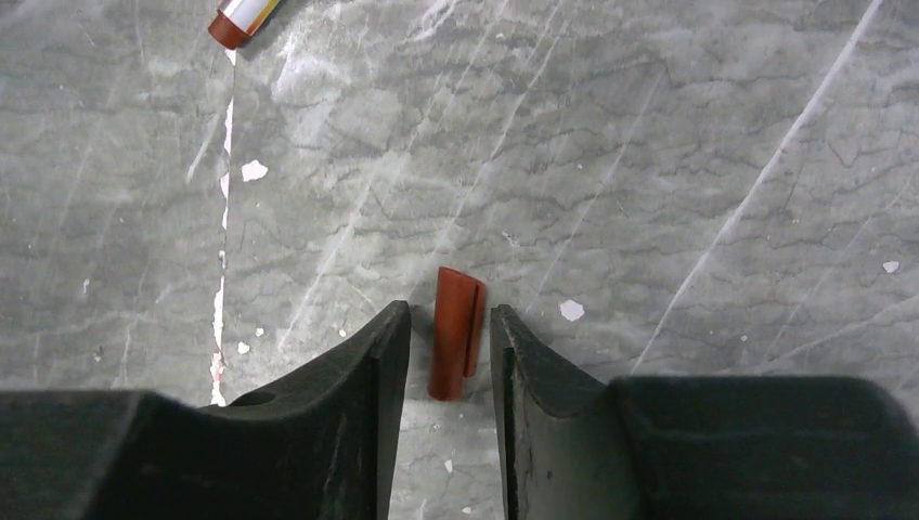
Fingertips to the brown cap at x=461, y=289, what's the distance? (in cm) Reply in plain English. That's about 0.9 centimetres.
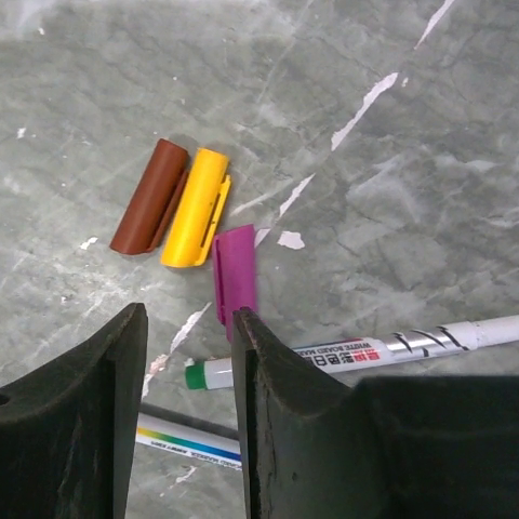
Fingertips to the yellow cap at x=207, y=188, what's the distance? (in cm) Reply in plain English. That's about 4.2 centimetres.
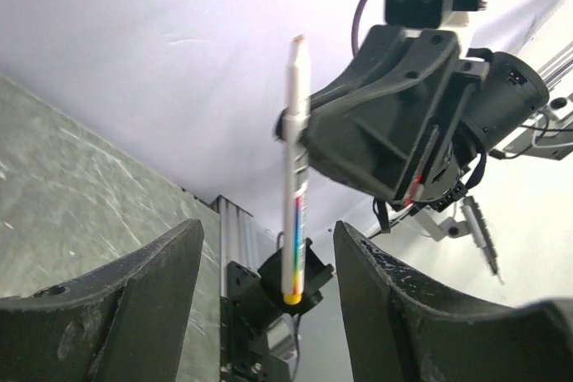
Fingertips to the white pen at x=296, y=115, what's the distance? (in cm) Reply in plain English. That's about 4.8 centimetres.
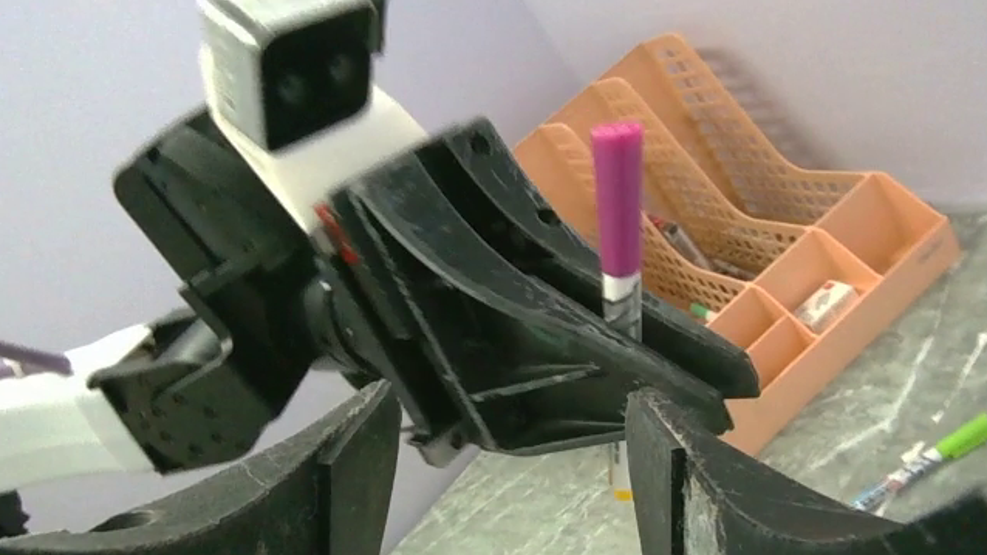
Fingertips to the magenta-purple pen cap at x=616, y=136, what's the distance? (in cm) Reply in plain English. That's about 6.5 centimetres.
